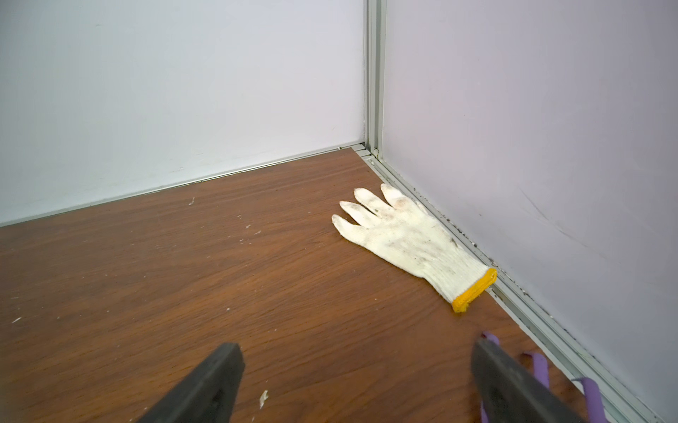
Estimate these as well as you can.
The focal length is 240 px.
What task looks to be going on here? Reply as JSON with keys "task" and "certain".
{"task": "possibly approaching the glove to pick it up", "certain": false}
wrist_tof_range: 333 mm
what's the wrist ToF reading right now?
The wrist ToF range reads 333 mm.
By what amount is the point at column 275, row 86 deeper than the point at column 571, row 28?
8.7 inches
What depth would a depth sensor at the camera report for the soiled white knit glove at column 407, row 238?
12.4 inches
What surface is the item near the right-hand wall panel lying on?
It's lying on a brown wood-grain surface.
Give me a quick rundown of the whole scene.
A white knit glove with dark smudges and a yellow cuff lies near the corner of a brown wood-grain surface, with pale panels on two sides. A few small light scraps are scattered about, and some purple rod-like parts show at the lower right. Two blurry dark gripper fingers poke in at the bottom.
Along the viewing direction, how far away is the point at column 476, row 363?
3.4 inches
